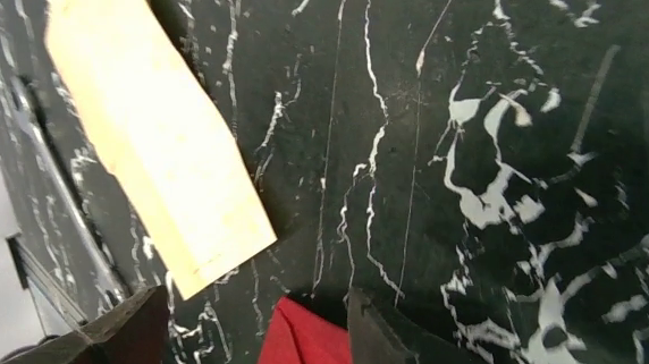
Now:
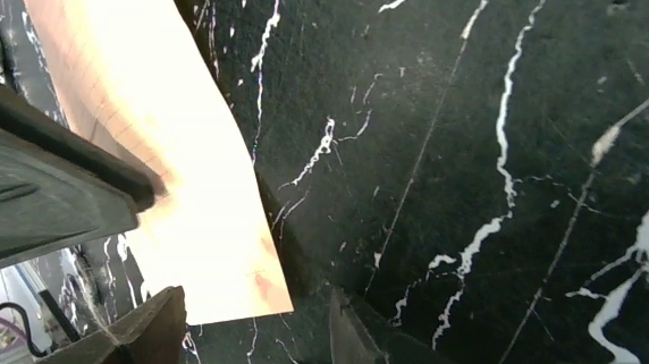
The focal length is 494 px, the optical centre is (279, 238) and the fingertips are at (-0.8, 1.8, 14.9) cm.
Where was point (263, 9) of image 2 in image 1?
[225, 29]
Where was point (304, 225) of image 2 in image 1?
[275, 174]
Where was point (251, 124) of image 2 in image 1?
[229, 111]
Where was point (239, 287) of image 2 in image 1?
[238, 239]
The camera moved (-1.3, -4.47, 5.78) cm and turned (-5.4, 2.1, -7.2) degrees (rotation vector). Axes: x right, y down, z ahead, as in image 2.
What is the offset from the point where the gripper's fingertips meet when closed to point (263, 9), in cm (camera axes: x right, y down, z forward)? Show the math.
In image 1: (225, 29)
Lens distortion: small
Corrected for the turn = (225, 29) rotated by (5.4, -2.1, 7.2) degrees = (235, -36)
Disparity in y = -36 - 9 = -45 px
Pixels from centre = -36 - 238 = -274 px
Depth = (focal length * move down - pixels from centre * move ahead) / disparity = (494 * (-4.47) - (-274) * 5.78) / (-45) = (-2208.18 - (-1583.72)) / (-45) = -624.46 / (-45) = 13.9 cm
Right of the camera = (x - centre x) * depth / focal length = (263 - 279) * 13.9 / 494 = -0.5 cm
Down from the camera = (y - centre y) * depth / focal length = (9 - 238) * 13.9 / 494 = -6.4 cm
Offset = (right, down, depth) - fingertips = (-0.5, -6.4, 13.9) - (-0.8, 1.8, 14.9) = (0.3, -8.2, -1.0) cm
Between the fingers? no
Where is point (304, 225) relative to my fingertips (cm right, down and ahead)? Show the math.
In image 1: (275, 174)
Lens distortion: small
Corrected for the turn = (275, 174) rotated by (5.4, -2.1, 7.2) degrees = (268, 125)
Disparity in y = 125 - 225 = -100 px
Pixels from centre = 125 - 238 = -113 px
Depth = (focal length * move down - pixels from centre * move ahead) / disparity = (494 * (-4.47) - (-113) * 5.78) / (-100) = (-2208.18 - (-653.14)) / (-100) = -1555.04 / (-100) = 15.6 cm
Right of the camera = (x - centre x) * depth / focal length = (304 - 279) * 15.6 / 494 = 0.8 cm
Down from the camera = (y - centre y) * depth / focal length = (225 - 238) * 15.6 / 494 = -0.4 cm
Offset = (right, down, depth) - fingertips = (0.8, -0.4, 15.6) - (-0.8, 1.8, 14.9) = (1.6, -2.2, 0.7) cm
Between the fingers? no
